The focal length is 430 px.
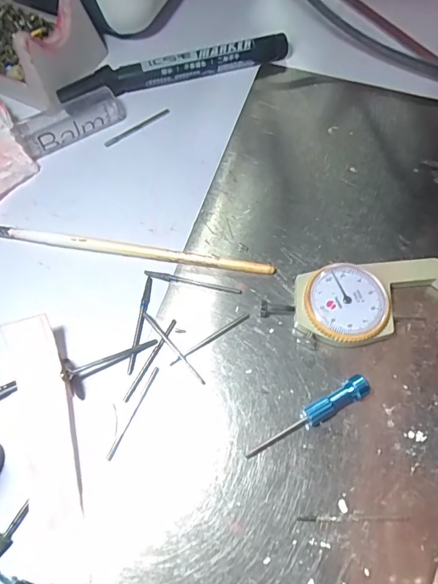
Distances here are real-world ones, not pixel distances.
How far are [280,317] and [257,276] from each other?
2.4 cm

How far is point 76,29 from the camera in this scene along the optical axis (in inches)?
10.12

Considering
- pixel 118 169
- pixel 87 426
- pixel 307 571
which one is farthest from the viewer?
pixel 118 169

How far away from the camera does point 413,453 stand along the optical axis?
18.1cm

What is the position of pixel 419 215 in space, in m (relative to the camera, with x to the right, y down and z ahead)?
(0.107, -0.041, 0.230)

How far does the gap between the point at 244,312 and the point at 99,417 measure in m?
0.082

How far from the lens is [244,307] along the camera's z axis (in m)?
0.209

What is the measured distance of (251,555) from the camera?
16.9 centimetres

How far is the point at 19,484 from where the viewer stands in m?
0.179

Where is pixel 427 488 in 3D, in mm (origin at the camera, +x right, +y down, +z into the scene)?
(85, 81, 176)

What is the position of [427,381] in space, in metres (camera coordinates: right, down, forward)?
(0.094, 0.040, 0.194)

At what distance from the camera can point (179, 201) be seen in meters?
0.237

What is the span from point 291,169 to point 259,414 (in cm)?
13.7

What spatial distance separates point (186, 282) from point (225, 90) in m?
0.135

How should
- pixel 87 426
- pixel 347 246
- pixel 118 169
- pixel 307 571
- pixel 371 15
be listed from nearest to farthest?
pixel 307 571 < pixel 87 426 < pixel 347 246 < pixel 118 169 < pixel 371 15

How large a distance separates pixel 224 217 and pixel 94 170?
0.081 metres

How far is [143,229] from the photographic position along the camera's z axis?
0.752 ft

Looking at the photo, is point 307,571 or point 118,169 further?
point 118,169

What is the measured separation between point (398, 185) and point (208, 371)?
0.147 m

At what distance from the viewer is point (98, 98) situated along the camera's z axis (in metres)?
0.248

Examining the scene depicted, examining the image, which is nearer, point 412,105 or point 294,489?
point 294,489

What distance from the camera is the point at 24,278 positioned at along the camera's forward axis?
221 mm

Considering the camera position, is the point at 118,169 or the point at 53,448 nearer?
the point at 53,448
